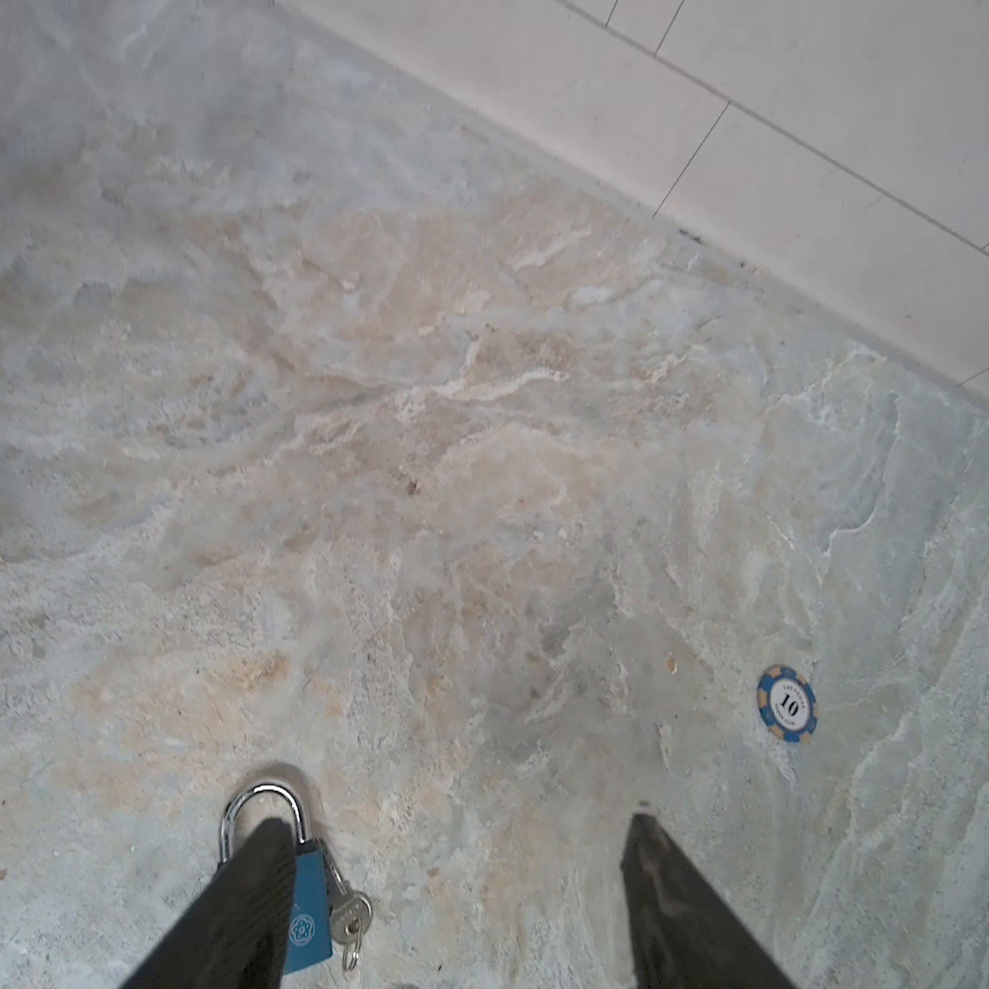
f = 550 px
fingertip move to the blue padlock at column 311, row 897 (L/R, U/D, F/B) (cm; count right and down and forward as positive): [-5.3, 14.4, 8.3]
